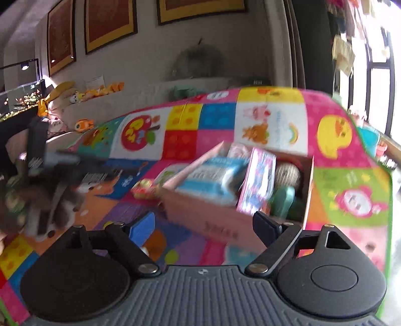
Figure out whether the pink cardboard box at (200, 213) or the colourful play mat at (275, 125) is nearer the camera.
pink cardboard box
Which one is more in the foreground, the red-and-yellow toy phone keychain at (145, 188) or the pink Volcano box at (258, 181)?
pink Volcano box
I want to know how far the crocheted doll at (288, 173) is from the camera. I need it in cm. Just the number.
27.2
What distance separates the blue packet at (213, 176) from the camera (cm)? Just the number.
25.7
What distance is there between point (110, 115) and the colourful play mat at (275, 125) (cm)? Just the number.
136.2
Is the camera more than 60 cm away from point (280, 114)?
No.
